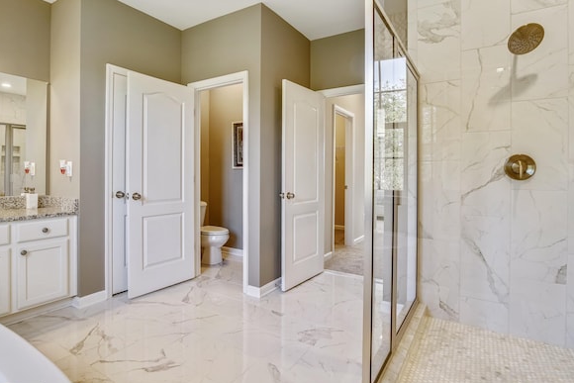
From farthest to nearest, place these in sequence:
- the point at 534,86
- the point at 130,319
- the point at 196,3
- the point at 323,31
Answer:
the point at 323,31 → the point at 196,3 → the point at 130,319 → the point at 534,86

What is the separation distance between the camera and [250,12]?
9.72ft

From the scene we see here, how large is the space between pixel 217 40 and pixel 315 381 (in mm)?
3056

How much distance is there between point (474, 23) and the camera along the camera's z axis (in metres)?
2.25

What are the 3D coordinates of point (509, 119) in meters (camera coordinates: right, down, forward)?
(1.50, -0.49, 2.14)

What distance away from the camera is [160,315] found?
2.51 m

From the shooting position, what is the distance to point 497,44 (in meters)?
2.18

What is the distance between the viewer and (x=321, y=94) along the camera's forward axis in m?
3.57

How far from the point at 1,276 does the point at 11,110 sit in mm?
1456

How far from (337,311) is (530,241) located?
1.46 meters

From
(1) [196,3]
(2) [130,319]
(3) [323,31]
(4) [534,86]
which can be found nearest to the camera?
(4) [534,86]

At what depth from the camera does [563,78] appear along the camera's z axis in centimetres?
198

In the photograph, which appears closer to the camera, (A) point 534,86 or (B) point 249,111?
(A) point 534,86

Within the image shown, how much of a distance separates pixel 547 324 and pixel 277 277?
83.9 inches

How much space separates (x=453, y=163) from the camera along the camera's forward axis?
7.66ft

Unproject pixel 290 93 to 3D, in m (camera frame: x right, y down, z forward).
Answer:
(0.03, -0.93, 3.05)

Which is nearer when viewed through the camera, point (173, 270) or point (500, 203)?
point (500, 203)

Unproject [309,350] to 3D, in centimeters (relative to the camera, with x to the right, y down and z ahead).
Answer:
(14, 101, 200)

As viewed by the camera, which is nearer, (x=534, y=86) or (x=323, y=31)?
(x=534, y=86)

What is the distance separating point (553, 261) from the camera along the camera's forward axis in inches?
80.0

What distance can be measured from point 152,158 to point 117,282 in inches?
45.7

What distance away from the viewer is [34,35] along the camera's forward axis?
110 inches

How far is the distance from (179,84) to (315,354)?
2.85m
